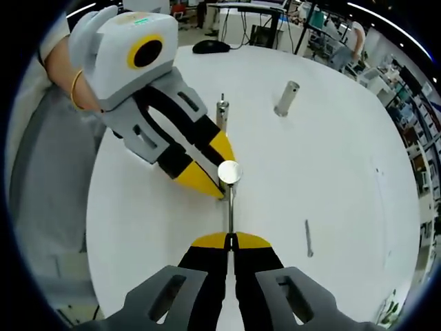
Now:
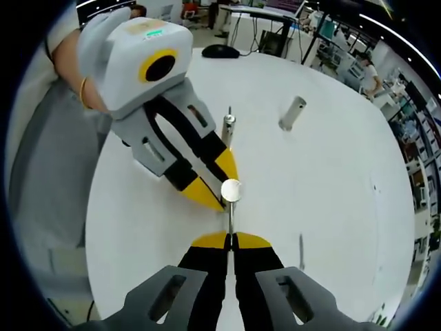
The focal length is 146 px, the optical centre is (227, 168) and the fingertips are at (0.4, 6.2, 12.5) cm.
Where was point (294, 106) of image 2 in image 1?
[288, 91]
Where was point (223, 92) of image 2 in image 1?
[215, 85]
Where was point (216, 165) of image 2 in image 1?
[211, 148]
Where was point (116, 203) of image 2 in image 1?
[115, 202]
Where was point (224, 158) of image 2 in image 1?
[219, 141]
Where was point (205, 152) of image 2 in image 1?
[199, 137]
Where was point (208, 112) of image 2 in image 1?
[199, 98]
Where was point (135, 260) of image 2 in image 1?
[136, 260]
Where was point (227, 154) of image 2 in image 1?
[221, 136]
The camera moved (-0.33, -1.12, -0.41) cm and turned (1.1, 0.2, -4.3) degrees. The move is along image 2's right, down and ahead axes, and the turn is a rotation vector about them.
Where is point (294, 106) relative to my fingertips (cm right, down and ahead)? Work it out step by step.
Match in image 1: (288, 91)
Lens distortion: too large to triangulate
Depth ≈ 19.3 cm
Right of the camera ≈ 10.3 cm
Down from the camera ≈ -9.5 cm
From the fingertips = (right, down, depth) - fingertips = (10.3, -9.5, 19.3) - (0.4, 6.2, 12.5) = (9.9, -15.7, 6.8) cm
Between the fingers? no
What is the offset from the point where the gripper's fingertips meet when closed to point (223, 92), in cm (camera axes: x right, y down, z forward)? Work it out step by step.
Match in image 1: (215, 85)
Lens distortion: too large to triangulate
Depth ≈ 26.3 cm
Right of the camera ≈ -0.8 cm
Down from the camera ≈ -15.2 cm
From the fingertips = (right, down, depth) - fingertips = (-0.8, -15.2, 26.3) - (0.4, 6.2, 12.5) = (-1.2, -21.4, 13.8) cm
Between the fingers? no
